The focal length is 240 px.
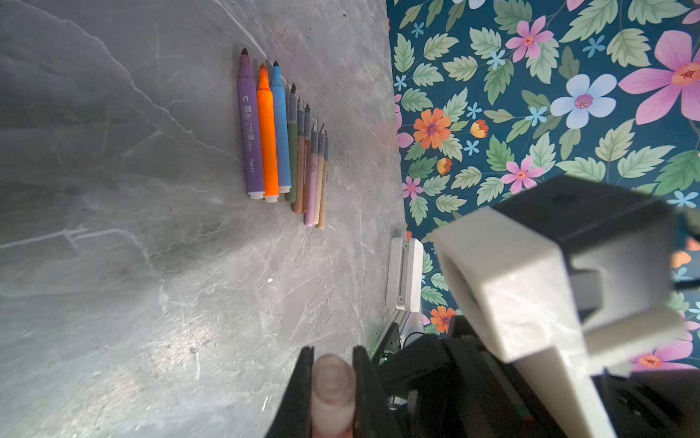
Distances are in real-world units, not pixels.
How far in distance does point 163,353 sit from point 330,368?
15.6 centimetres

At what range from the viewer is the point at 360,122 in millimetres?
422

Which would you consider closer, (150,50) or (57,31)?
(57,31)

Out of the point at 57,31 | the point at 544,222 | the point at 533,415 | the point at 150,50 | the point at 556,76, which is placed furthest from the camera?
the point at 556,76

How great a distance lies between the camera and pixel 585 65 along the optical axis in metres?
0.443

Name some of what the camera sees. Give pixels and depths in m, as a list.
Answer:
- translucent pinkish cap (333,383): 0.074 m

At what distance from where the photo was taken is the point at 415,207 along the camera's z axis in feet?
2.237

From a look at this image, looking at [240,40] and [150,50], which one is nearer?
[150,50]

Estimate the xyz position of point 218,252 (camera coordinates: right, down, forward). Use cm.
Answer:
(-9.8, 2.4, 20.3)

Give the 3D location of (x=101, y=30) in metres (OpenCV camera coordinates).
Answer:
(-0.138, -0.106, 0.144)

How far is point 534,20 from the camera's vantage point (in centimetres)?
46.1

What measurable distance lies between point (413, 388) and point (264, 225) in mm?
183

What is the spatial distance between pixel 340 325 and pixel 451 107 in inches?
20.33

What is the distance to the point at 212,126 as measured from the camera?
0.658 feet

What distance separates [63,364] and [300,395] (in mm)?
152

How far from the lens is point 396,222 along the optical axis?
0.570m

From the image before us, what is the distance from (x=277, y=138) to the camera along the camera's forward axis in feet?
0.806

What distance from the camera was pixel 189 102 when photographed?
0.185 m
